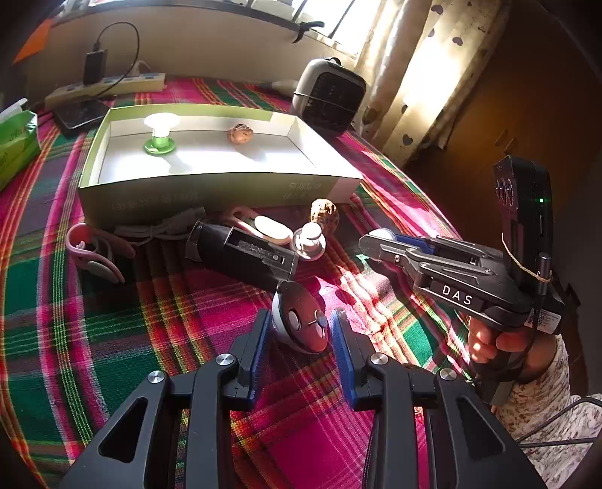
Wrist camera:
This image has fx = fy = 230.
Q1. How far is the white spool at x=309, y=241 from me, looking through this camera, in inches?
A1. Approximately 6.3 in.

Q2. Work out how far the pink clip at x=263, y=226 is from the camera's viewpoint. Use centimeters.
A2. It's roughly 14.5 cm from the lens.

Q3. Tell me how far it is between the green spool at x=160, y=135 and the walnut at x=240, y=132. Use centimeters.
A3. roughly 8.6 cm

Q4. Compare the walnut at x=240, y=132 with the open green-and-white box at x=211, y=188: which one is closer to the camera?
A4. the open green-and-white box

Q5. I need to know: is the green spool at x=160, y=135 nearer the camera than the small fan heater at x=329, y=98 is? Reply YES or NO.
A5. YES

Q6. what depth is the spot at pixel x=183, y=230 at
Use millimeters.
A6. Depth: 133 mm.

